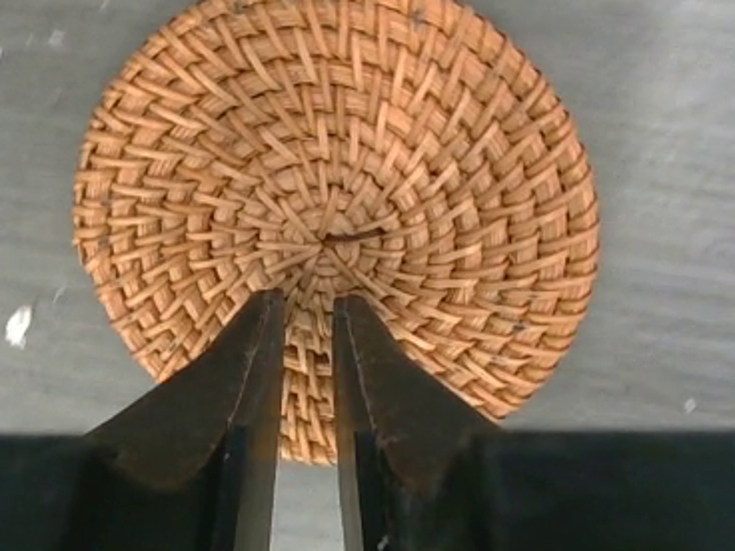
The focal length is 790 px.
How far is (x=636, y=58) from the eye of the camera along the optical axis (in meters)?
0.14

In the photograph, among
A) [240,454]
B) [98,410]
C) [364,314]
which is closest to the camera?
[240,454]

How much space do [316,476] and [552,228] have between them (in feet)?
0.24

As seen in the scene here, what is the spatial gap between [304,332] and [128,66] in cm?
6.0

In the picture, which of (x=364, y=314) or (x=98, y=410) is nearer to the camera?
(x=364, y=314)

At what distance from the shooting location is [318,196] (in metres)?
0.14

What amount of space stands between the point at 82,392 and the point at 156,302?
35 mm

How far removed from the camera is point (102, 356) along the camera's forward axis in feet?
0.55

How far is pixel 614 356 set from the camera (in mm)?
159

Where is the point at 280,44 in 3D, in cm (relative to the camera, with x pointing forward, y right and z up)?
(13.8, -1.6, 4.1)

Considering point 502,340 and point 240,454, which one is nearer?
point 240,454

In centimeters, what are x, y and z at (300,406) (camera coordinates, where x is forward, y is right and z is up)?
(15.7, -1.3, -2.6)

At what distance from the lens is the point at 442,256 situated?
14.6 centimetres

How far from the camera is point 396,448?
0.08m

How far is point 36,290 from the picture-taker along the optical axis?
0.16 m

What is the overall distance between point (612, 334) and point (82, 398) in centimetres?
11.2

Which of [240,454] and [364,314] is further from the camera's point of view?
[364,314]

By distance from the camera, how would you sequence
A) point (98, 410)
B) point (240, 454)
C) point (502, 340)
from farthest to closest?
point (98, 410) → point (502, 340) → point (240, 454)

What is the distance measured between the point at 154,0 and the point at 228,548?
0.11 m

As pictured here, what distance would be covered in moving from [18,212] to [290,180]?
5.9 cm

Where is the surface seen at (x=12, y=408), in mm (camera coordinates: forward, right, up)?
(173, -79, -30)

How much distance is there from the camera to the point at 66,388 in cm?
17.0

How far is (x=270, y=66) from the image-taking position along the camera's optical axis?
0.456ft
